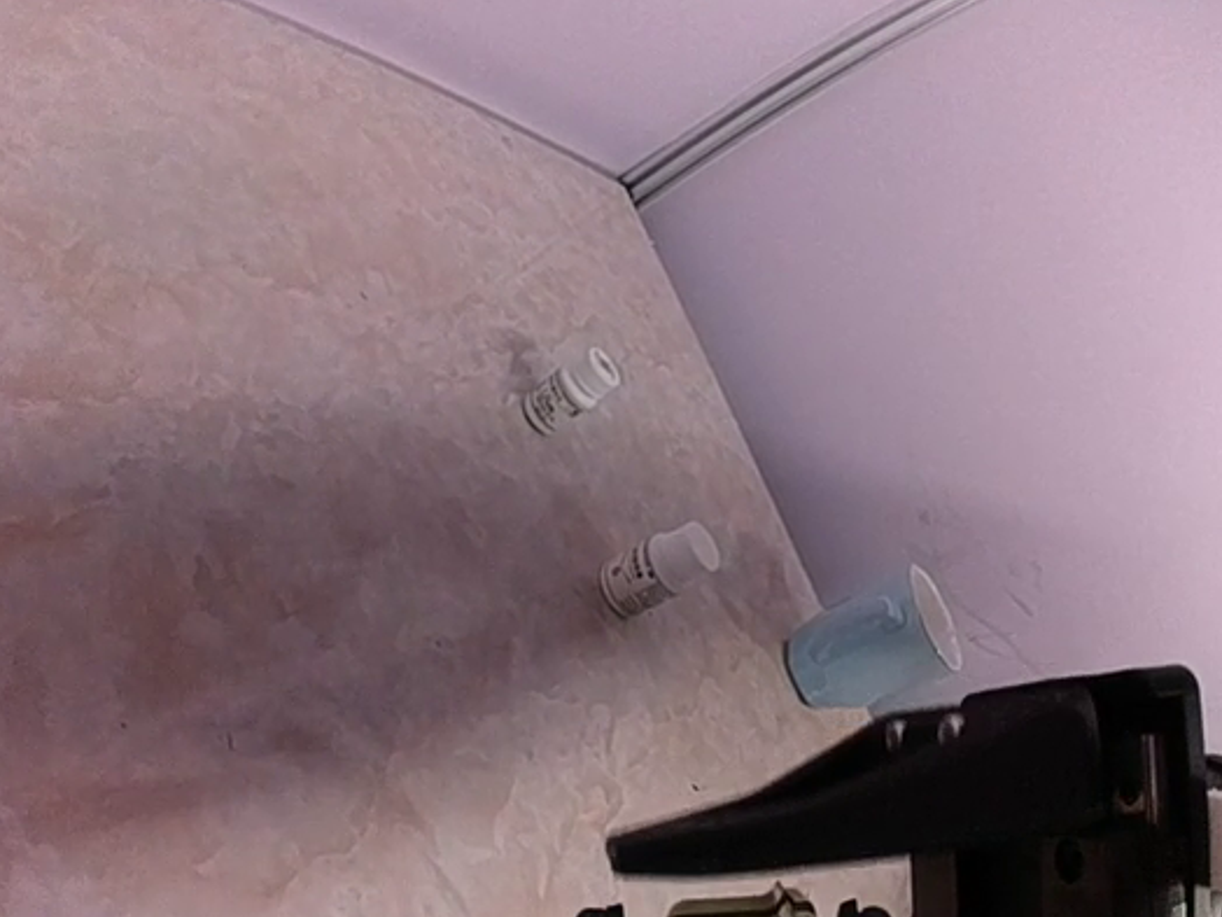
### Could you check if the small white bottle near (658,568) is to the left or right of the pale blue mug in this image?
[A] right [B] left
B

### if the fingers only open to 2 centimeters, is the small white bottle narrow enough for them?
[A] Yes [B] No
B

